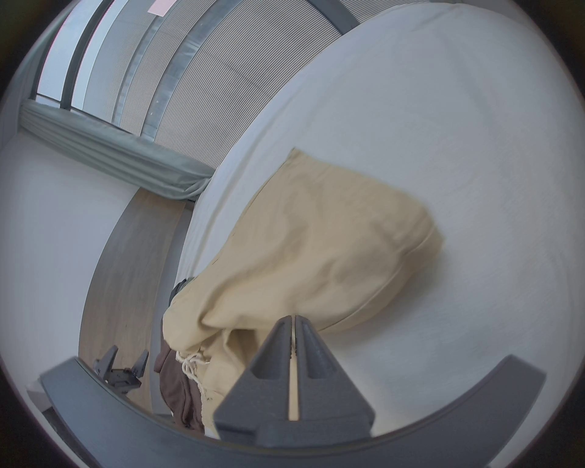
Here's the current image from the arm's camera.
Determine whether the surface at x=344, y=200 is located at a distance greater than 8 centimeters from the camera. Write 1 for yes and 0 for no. 1
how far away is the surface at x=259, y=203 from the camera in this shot roughly 24.1 centimeters
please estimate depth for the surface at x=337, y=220 roughly 11.5 centimeters
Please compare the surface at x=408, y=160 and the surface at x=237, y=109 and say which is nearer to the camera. the surface at x=408, y=160
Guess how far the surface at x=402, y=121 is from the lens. roughly 11.0 centimeters
